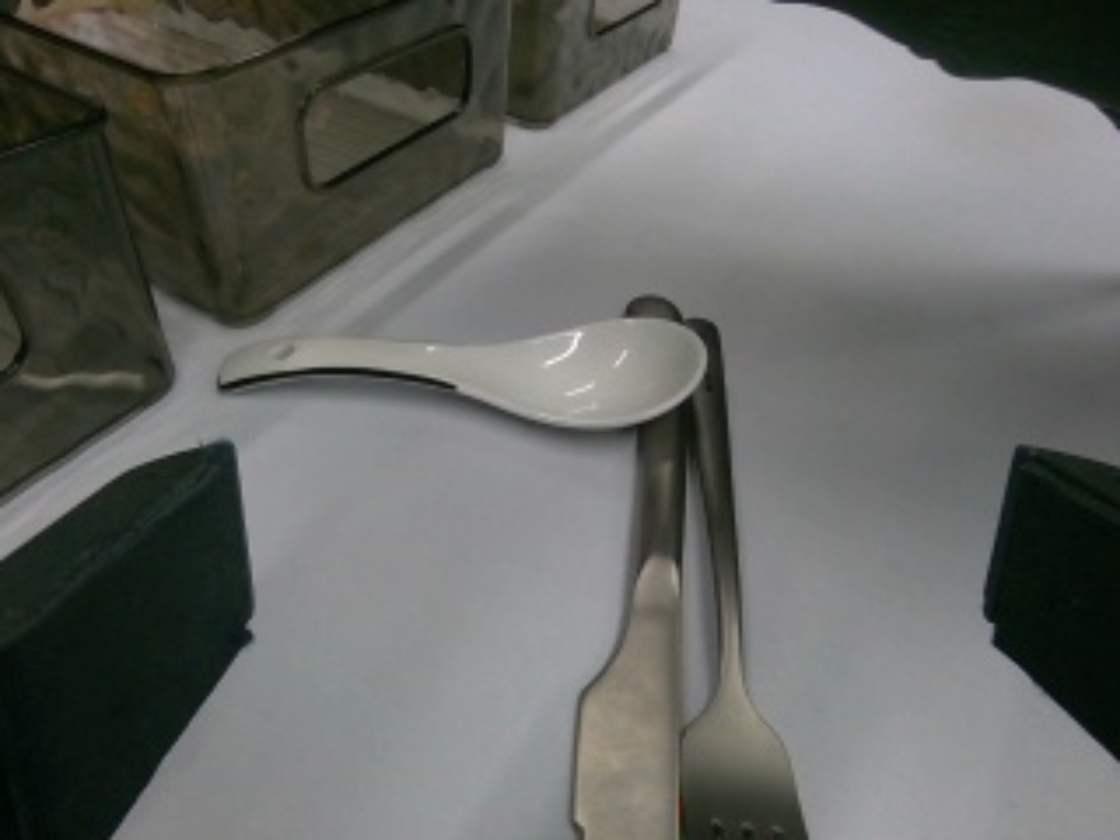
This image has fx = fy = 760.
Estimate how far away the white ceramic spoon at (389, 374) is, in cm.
21.4
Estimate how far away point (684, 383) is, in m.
0.216
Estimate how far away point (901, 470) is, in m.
0.216
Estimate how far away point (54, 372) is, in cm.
17.7
